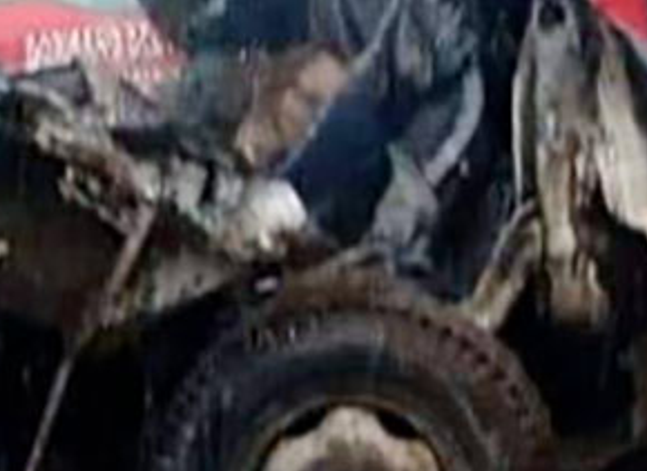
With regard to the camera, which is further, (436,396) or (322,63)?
(322,63)

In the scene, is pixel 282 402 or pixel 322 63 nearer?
pixel 282 402

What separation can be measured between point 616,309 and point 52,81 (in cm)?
127

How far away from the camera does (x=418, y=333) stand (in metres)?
5.66

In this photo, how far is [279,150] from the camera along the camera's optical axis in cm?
644

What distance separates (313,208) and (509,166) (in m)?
0.44

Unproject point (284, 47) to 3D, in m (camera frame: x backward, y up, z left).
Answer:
(-6.87, 0.45, 0.09)

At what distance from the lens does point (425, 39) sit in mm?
6437

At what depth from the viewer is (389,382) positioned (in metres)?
5.61

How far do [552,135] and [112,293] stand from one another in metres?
1.05

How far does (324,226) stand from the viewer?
630 centimetres

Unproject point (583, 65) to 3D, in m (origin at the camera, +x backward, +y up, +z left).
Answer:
(-5.99, 0.35, -0.53)

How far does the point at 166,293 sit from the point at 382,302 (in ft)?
1.50

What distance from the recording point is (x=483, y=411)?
5584mm

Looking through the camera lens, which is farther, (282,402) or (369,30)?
(369,30)

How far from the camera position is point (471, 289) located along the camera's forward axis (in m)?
5.99

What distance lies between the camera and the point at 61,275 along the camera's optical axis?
215 inches

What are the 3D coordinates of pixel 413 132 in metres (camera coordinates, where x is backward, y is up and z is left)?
(-6.39, 0.23, -0.20)

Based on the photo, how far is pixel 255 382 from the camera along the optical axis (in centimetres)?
561

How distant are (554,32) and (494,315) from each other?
606mm

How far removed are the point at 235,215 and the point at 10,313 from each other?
1.56ft
